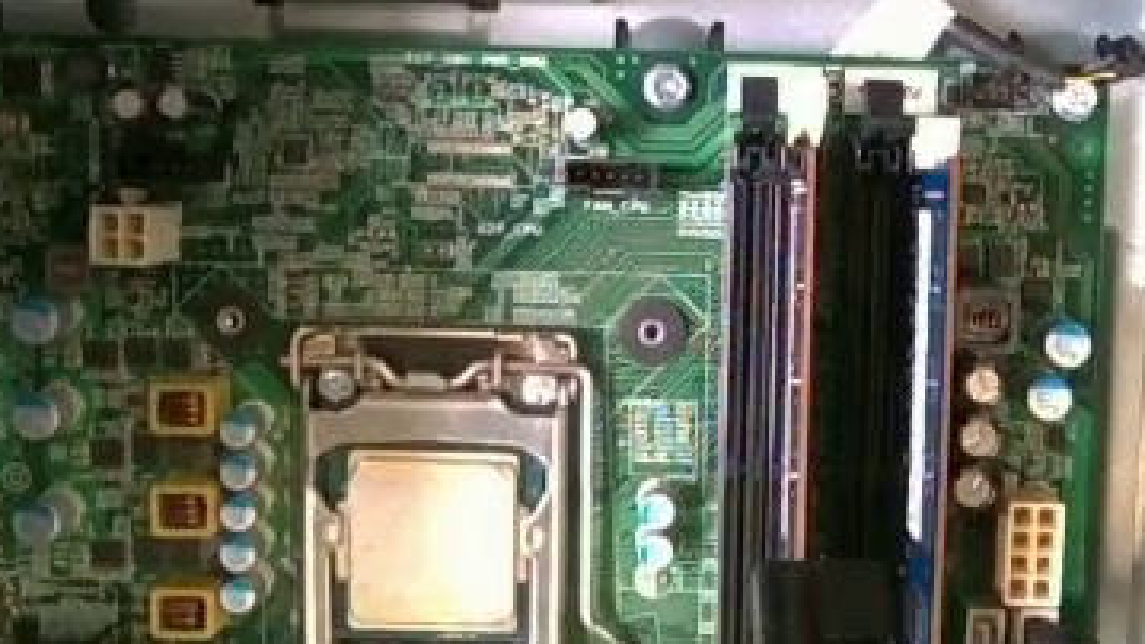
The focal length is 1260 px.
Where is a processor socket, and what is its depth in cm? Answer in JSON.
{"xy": [444, 435], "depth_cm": 22.1}
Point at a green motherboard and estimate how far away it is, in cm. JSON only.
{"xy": [183, 361], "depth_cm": 22.3}
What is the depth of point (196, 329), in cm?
22.3
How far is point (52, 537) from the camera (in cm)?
21.7
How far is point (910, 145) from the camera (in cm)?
20.8
